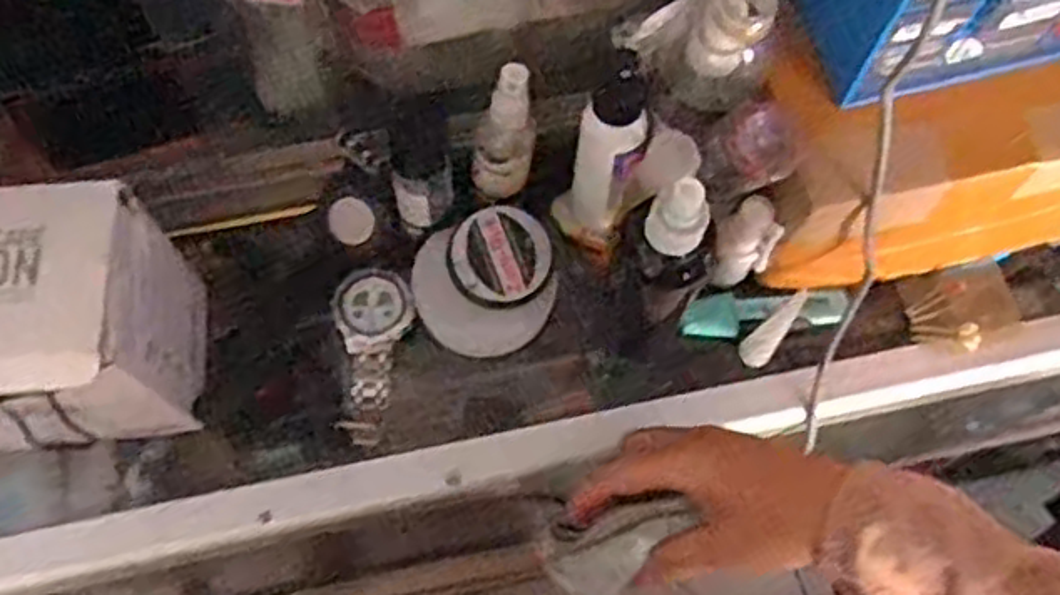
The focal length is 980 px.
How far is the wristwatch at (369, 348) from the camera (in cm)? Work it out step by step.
Opposite edges: (367, 268), (375, 447)
Physical size ~ 10.4 cm
Size in pixels = sqrt((375 - 367)**2 + (447 - 268)**2) = 179 px
Distance from the camera = focal length * physical size / size in pixels = 980 * 10.4 / 179 = 56.9 cm
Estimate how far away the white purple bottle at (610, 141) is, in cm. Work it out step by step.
Opposite edges: (638, 74), (578, 221)
Physical size ~ 9.0 cm
Size in pixels = sqrt((638 - 578)**2 + (221 - 74)**2) = 159 px
Distance from the camera = focal length * physical size / size in pixels = 980 * 9.0 / 159 = 55.5 cm
